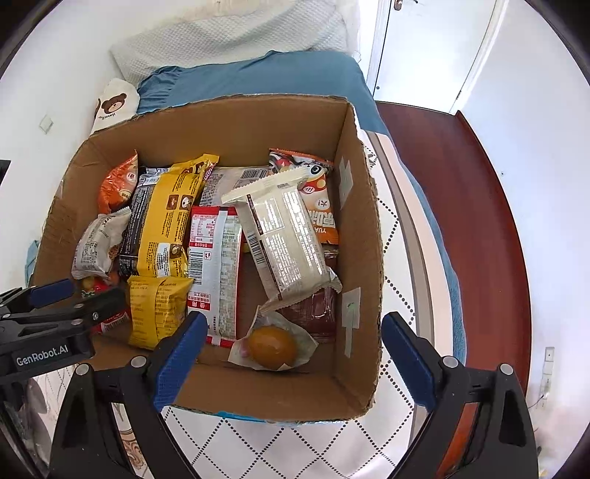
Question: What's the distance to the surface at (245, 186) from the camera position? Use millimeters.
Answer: ~188 mm.

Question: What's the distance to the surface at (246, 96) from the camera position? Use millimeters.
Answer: ~174 mm.

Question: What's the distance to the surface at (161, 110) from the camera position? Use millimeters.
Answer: ~174 mm.

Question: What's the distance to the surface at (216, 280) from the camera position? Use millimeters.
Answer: ~200 mm.

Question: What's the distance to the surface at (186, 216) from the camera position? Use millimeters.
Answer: ~214 mm.

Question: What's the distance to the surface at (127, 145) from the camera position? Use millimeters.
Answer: ~207 mm.

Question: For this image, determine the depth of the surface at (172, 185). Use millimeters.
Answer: ~220 mm.

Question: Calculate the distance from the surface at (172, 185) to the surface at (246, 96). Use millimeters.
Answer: ~125 mm.

